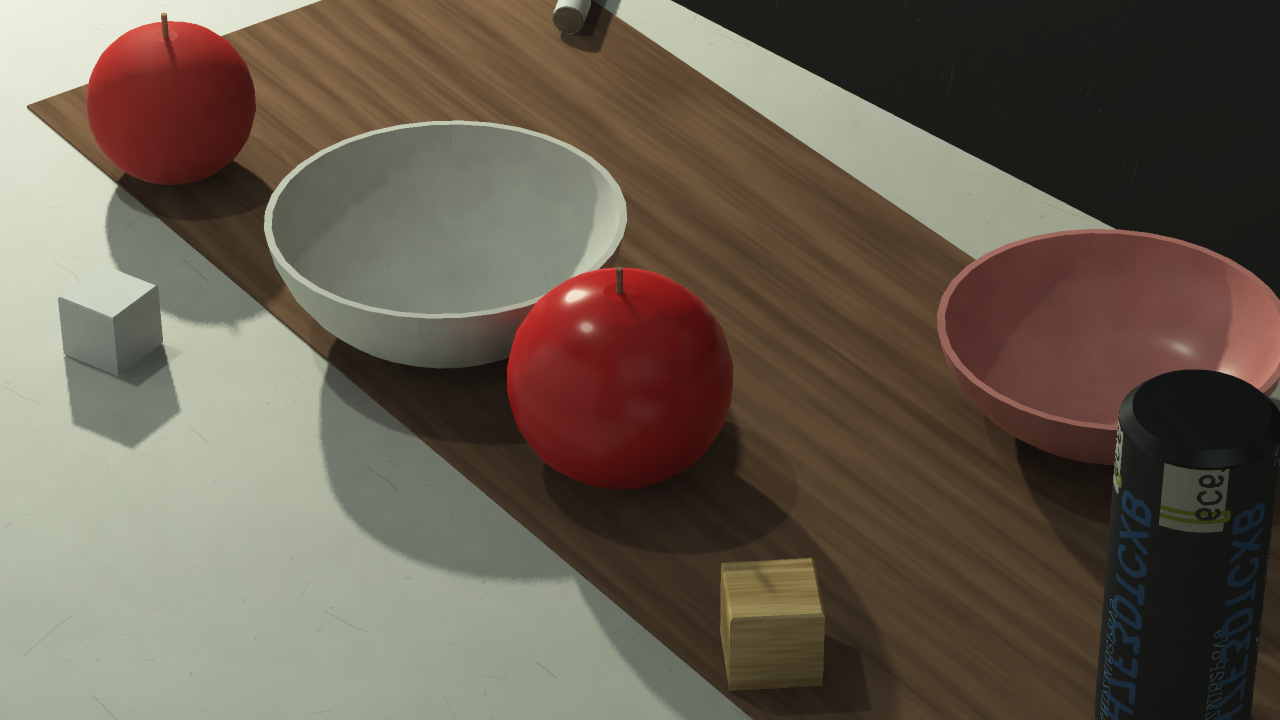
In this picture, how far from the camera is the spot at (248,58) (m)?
1.7 m

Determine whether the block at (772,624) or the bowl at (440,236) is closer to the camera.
The block

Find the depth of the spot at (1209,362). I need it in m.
1.5 m

